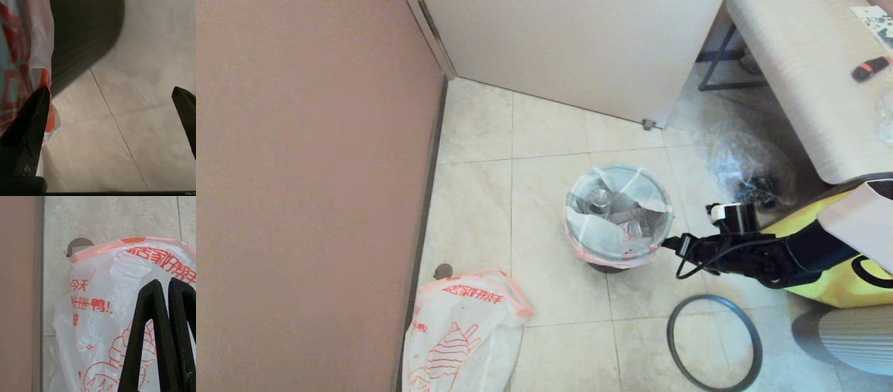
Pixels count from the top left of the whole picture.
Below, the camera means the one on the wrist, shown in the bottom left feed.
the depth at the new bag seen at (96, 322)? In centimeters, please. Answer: 48.7 centimeters.
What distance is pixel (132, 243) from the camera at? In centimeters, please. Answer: 53.4 centimeters.
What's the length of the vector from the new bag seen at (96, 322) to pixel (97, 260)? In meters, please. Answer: 0.097 meters.
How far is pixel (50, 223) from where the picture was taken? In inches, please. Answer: 29.4 inches.
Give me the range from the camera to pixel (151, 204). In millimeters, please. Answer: 762 millimeters.
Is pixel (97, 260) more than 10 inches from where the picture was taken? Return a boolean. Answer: True
